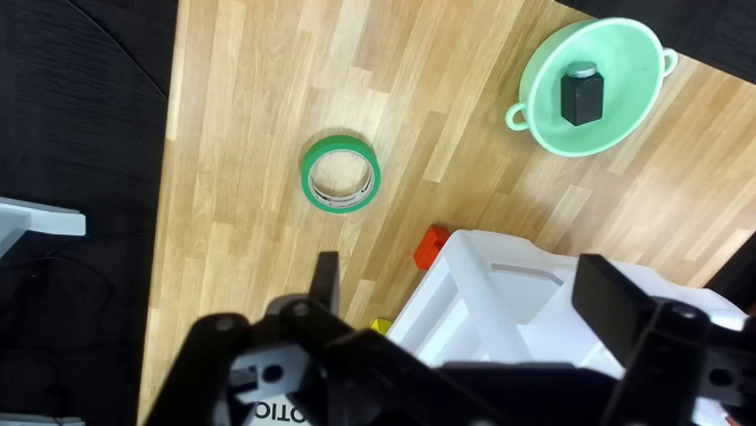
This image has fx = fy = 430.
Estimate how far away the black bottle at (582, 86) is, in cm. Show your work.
Physical size ≈ 7.2 cm
Opposite edges: (582, 61), (582, 123)
Apparent size = 123 - 61 = 62 px
Distance from the camera = focal length · physical size / apparent size = 430 · 7.2 / 62 = 49.9 cm
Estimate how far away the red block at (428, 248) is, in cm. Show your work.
Physical size ≈ 7.1 cm
Opposite edges: (417, 267), (442, 227)
Apparent size = √((442 - 417)² + (267 - 227)²) = 47 px
Distance from the camera = focal length · physical size / apparent size = 430 · 7.1 / 47 = 65.0 cm
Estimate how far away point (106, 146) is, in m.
1.276
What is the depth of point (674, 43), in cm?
136.3
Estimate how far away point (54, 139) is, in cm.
124.5
